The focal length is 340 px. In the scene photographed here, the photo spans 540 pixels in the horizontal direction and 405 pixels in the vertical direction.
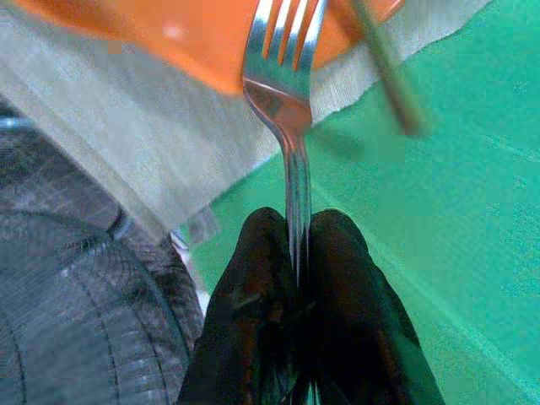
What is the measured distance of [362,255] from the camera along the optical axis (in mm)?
73

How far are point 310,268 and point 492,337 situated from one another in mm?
79

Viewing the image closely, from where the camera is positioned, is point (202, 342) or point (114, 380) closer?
point (202, 342)

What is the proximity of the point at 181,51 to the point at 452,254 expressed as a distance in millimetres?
122

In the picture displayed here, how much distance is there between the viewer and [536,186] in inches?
5.18

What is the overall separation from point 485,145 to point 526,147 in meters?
0.01

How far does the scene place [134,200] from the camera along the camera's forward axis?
0.18 metres

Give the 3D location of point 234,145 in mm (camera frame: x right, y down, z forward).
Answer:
(-20, -29, 188)

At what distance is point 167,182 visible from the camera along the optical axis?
0.18 metres

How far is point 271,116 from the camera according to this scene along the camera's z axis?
0.12m

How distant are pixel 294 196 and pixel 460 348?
7.9 cm

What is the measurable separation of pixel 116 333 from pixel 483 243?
0.856 feet

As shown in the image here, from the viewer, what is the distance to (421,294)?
0.13 meters

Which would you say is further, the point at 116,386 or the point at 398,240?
the point at 116,386

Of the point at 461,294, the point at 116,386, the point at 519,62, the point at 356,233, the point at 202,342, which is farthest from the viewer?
the point at 116,386

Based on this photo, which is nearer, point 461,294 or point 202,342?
point 202,342

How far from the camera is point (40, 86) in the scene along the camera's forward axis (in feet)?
0.45

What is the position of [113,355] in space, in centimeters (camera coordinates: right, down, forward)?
(-11.9, 12.0, 25.8)

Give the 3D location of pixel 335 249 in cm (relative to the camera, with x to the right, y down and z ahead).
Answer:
(1.4, 1.1, 7.4)

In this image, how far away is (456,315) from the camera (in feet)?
0.39

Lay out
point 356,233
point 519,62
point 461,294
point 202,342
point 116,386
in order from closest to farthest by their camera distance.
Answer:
point 202,342 → point 356,233 → point 461,294 → point 519,62 → point 116,386

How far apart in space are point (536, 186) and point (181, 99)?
0.15 meters

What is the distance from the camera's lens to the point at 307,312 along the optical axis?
0.07 m
